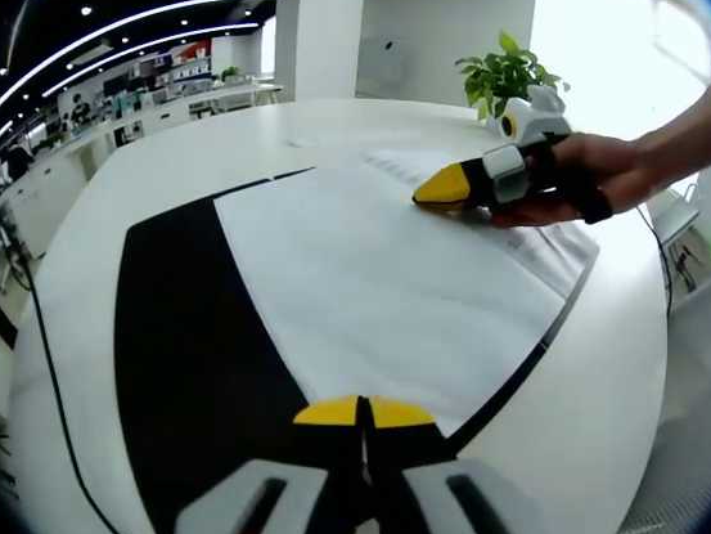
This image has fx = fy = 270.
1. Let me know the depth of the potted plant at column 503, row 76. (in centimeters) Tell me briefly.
About 58.7 cm from the camera.
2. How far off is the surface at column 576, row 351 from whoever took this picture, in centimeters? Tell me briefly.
I'd say 14.1 cm.
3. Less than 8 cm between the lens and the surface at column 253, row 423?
No.
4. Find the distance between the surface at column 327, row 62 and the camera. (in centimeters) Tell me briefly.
The camera is 219.2 cm from the surface at column 327, row 62.
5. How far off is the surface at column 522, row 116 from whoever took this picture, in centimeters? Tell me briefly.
18.7 cm or so.
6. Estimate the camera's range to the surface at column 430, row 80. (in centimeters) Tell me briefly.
About 233.3 cm from the camera.
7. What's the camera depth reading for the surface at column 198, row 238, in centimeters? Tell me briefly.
Roughly 21.2 cm from the viewpoint.
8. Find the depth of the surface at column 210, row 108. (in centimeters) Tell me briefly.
About 341.2 cm.
